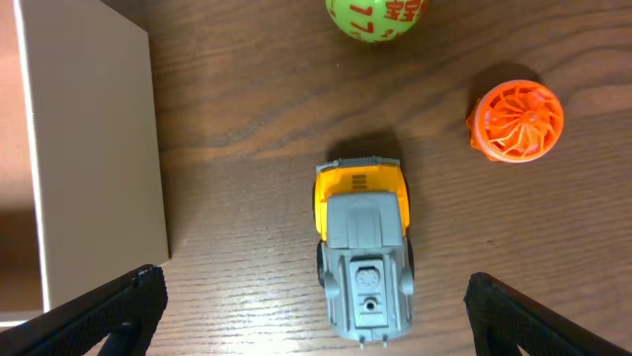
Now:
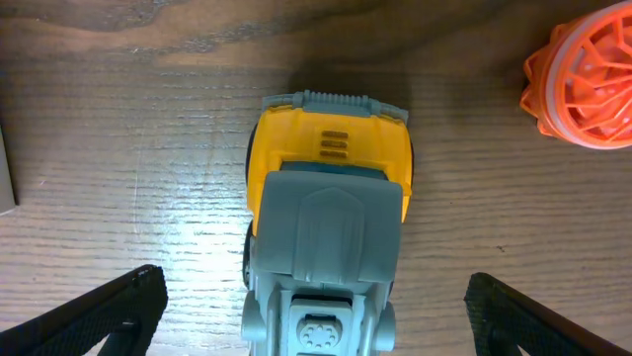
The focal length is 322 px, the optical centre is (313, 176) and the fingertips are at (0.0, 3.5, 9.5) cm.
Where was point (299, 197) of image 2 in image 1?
[345, 207]
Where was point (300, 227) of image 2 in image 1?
[348, 221]
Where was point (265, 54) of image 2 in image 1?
[312, 144]
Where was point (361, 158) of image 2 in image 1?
[375, 186]
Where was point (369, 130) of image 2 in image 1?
[377, 171]
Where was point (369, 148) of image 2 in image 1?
[378, 181]
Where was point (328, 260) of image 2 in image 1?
[365, 236]
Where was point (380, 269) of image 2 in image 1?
[393, 238]
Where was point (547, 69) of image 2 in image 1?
[474, 123]
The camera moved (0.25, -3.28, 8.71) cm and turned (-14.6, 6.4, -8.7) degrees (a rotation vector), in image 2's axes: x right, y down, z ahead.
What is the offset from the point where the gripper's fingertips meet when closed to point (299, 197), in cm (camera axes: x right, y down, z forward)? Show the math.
Match in image 1: (345, 207)
Lens distortion: small
Without the rotation = (345, 207) rotated by (14.6, -6.4, 8.7) degrees = (310, 126)
Shift in y = 126 − 197 = -71 px
Pixels from centre = 126 − 176 = -50 px
Depth = (focal length × move down − pixels from centre × move ahead) / shift = (322 × (-3.28) − (-50) × 8.71) / (-71) = (-1056.16 − (-435.5)) / (-71) = -620.66 / (-71) = 8.7 cm
Right of the camera = (x − centre x) × depth / focal length = (299 − 313) × 8.7 / 322 = -0.4 cm
Down from the camera = (y − centre y) × depth / focal length = (197 − 176) × 8.7 / 322 = 0.6 cm
Offset = (right, down, depth) − fingertips = (-0.4, 0.6, 8.7) − (0.0, 3.5, 9.5) = (-0.4, -2.9, -0.8) cm
Would the fingertips close on that exact spot? no
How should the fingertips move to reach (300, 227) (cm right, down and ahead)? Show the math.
Match in image 1: (348, 221)
Lens distortion: small
Without the rotation = (348, 221) rotated by (14.6, -6.4, 8.7) degrees = (311, 141)
Shift in y = 141 − 227 = -86 px
Pixels from centre = 141 − 176 = -35 px
Depth = (focal length × move down − pixels from centre × move ahead) / shift = (322 × (-3.28) − (-35) × 8.71) / (-86) = (-1056.16 − (-304.85)) / (-86) = -751.31 / (-86) = 8.7 cm
Right of the camera = (x − centre x) × depth / focal length = (300 − 313) × 8.7 / 322 = -0.4 cm
Down from the camera = (y − centre y) × depth / focal length = (227 − 176) × 8.7 / 322 = 1.4 cm
Offset = (right, down, depth) − fingertips = (-0.4, 1.4, 8.7) − (0.0, 3.5, 9.5) = (-0.4, -2.1, -0.8) cm
Would the fingertips close on that exact spot? no
